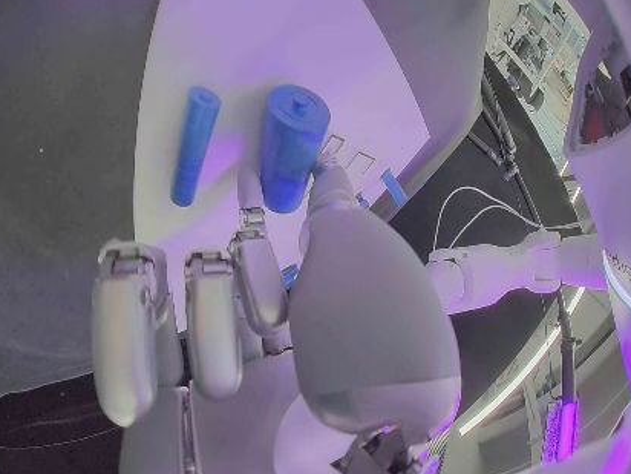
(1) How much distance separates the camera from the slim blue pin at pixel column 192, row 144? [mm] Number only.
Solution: 79
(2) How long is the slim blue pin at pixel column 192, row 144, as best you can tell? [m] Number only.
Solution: 0.049
